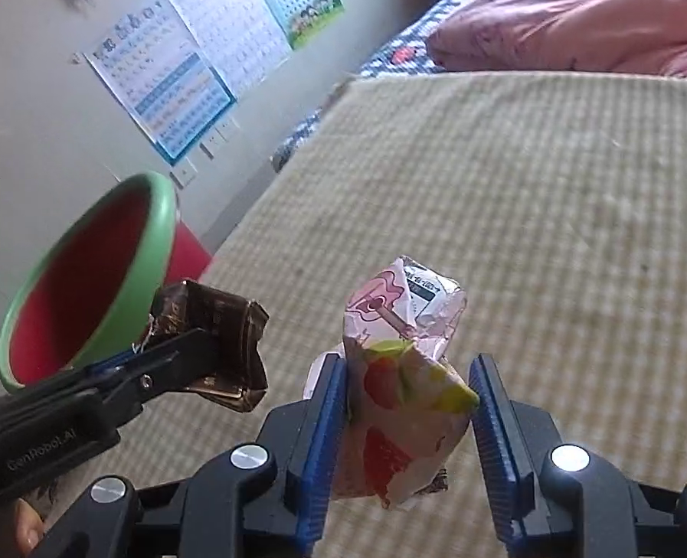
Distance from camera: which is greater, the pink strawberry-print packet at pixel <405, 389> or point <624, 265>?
point <624, 265>
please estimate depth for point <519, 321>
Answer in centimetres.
22.2 cm
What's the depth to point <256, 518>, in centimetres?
6.9 cm
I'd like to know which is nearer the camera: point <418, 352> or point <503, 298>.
point <418, 352>
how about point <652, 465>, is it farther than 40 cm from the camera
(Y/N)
N
